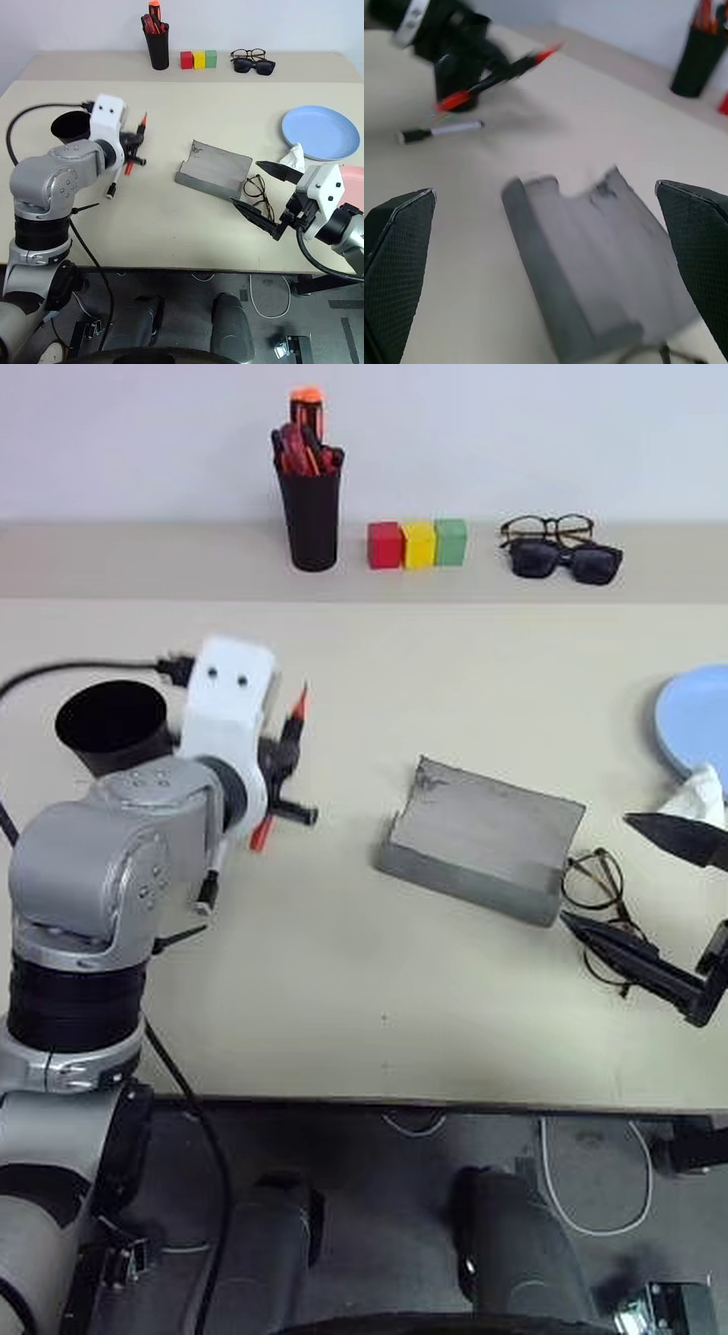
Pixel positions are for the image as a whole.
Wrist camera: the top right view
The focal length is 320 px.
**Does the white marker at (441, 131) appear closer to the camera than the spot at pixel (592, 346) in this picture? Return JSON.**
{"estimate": false}

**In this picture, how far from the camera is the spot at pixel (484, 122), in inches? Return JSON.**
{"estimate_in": 16.5}

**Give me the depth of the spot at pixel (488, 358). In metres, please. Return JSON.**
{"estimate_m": 0.198}

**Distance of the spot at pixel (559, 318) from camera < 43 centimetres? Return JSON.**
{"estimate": true}

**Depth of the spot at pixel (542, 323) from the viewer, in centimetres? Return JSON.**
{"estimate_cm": 22.3}

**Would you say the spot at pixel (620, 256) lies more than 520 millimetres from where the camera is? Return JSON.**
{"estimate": false}

